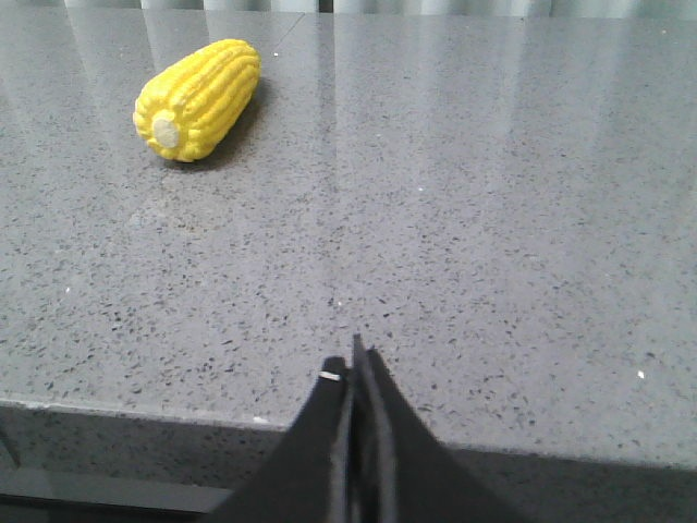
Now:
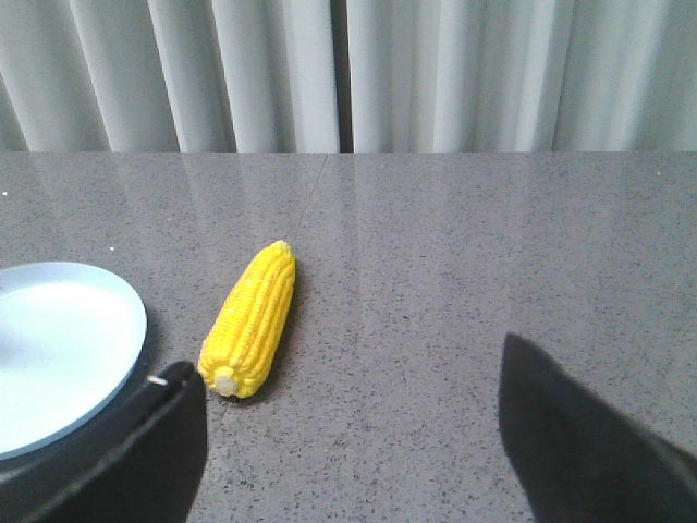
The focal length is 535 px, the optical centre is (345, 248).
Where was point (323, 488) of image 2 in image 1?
[280, 231]
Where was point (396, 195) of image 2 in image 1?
[380, 39]
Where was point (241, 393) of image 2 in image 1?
[185, 153]
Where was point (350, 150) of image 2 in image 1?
[329, 11]
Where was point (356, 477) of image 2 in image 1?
[320, 224]
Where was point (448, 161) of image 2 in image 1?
[437, 20]
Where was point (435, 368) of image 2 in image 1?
[417, 150]
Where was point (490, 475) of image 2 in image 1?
[480, 223]
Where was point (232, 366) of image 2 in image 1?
[173, 108]
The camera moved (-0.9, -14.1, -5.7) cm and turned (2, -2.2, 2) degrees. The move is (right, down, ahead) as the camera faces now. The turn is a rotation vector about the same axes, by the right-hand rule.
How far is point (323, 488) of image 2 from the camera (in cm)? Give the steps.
Same point in image 1: (280, 231)
Lens distortion: small
Corrected for the turn = (280, 231) rotated by (-2, 2.2, -2) degrees = (301, 252)
Disparity in y = 252 − 488 = -236 px
Pixels from centre = 252 − 248 = 4 px
Depth = (focal length × move down − pixels from centre × move ahead) / disparity = (535 × (-14.1) − 4 × (-5.7)) / (-236) = (-7543.5 − (-22.8)) / (-236) = -7520.7 / (-236) = 31.9 cm
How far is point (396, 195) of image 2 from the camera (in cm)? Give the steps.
Same point in image 1: (380, 39)
Lens distortion: small
Corrected for the turn = (380, 39) rotated by (-2, 2.2, -2) degrees = (393, 58)
Disparity in y = 58 − 195 = -137 px
Pixels from centre = 58 − 248 = -190 px
Depth = (focal length × move down − pixels from centre × move ahead) / disparity = (535 × (-14.1) − (-190) × (-5.7)) / (-137) = (-7543.5 − 1083) / (-137) = -8626.5 / (-137) = 63.0 cm
